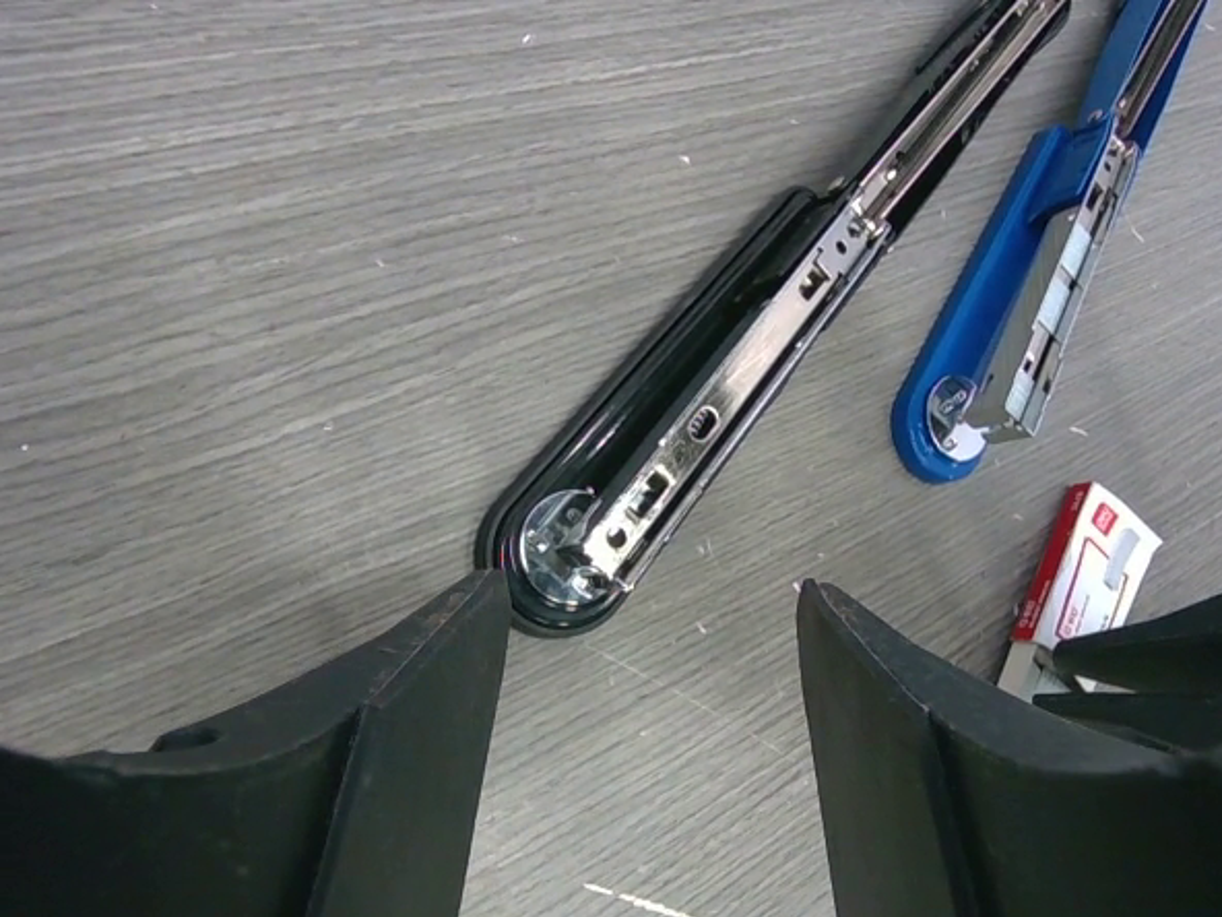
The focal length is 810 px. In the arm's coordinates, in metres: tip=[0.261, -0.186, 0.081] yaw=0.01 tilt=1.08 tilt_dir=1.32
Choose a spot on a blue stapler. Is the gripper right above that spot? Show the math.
Blue stapler: at (983, 376)
Going straight down, the gripper lands at: (549, 595)
Error right in the image ≈ 0.139 m
Error up in the image ≈ 0.072 m
Image right, in the arm's axes = (cos(yaw), sin(yaw)) = (cos(0.01), sin(0.01)) = (1.000, 0.010)
Image up, in the arm's axes = (-sin(yaw), cos(yaw)) = (-0.010, 1.000)
Move = error right × image right + error up × image up = 0.139 × (1.000, 0.010) + 0.072 × (-0.010, 1.000) = (0.138, 0.073) m
Goal = tip + move = (0.261, -0.186) + (0.138, 0.073) = (0.399, -0.113) m
Distance to move = √(0.138² + 0.073²) = 0.156 m
Lined up (within 0.02 m)? 0.156 ≥ 0.02, so no
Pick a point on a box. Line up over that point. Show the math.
Box: at (1099, 552)
Going straight down, the gripper lands at: (549, 595)
Error right in the image ≈ 0.205 m
Error up in the image ≈ 0.019 m
Image right, in the arm's axes = (cos(yaw), sin(yaw)) = (cos(0.01), sin(0.01)) = (1.000, 0.010)
Image up, in the arm's axes = (-sin(yaw), cos(yaw)) = (-0.010, 1.000)
Move = error right × image right + error up × image up = 0.205 × (1.000, 0.010) + 0.019 × (-0.010, 1.000) = (0.205, 0.021) m
Goal = tip + move = (0.261, -0.186) + (0.205, 0.021) = (0.466, -0.165) m
Distance to move = √(0.205² + 0.021²) = 0.206 m
Lined up before the move (within 0.02 m)? 0.206 ≥ 0.02, so no
